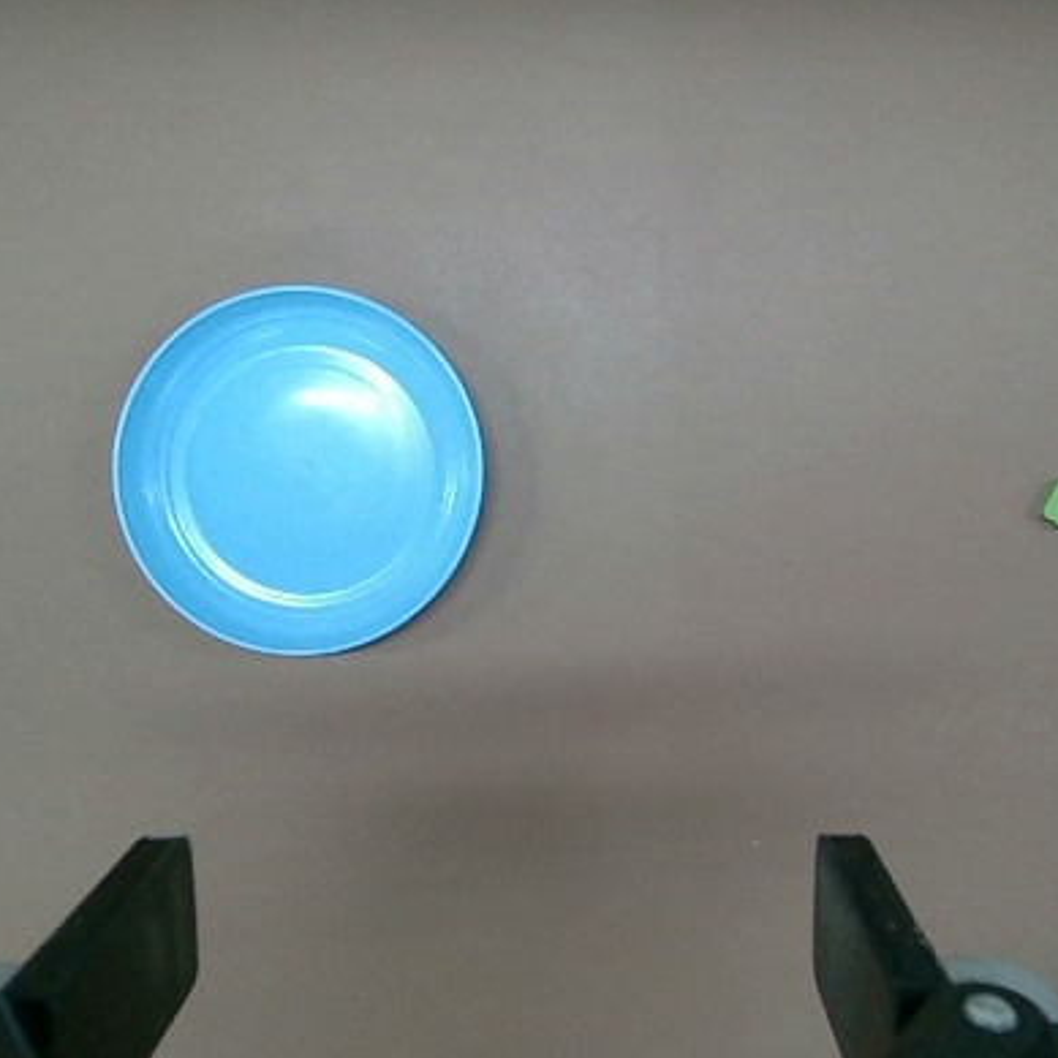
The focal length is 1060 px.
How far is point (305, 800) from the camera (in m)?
0.588
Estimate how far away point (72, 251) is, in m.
0.583
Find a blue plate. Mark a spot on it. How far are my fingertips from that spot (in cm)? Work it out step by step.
Where the fingertips would meet: pixel (508, 859), depth ≈ 16.4 cm
Blue plate: pixel (297, 450), depth ≈ 57.7 cm
Forward = object depth − fingertip depth = 57.7 − 16.4 = 41.3 cm
Right of the fingertips ≈ -14.1 cm
Down from the fingertips ≈ -6.8 cm
Straight-line distance = √(forward² + right² + down²) = √(41.3² + (-14.1)² + (-6.8)²) = 44.2 cm
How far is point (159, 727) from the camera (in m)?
0.586
